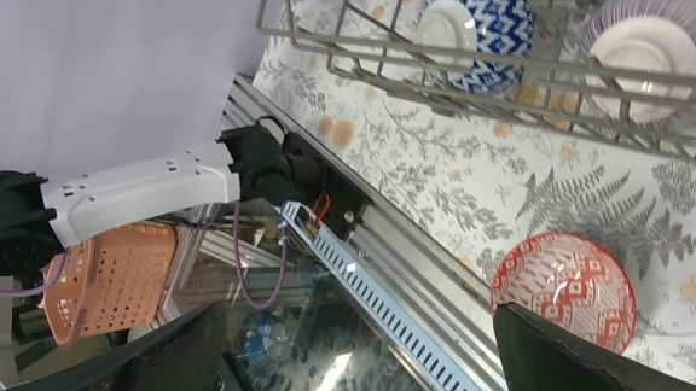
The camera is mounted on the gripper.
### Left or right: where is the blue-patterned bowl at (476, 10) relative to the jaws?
right

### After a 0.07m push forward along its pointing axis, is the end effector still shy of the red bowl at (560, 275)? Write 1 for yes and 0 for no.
1

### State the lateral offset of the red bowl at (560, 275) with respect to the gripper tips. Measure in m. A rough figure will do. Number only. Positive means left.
-0.17

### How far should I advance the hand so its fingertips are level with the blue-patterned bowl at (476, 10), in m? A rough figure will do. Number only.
0.30

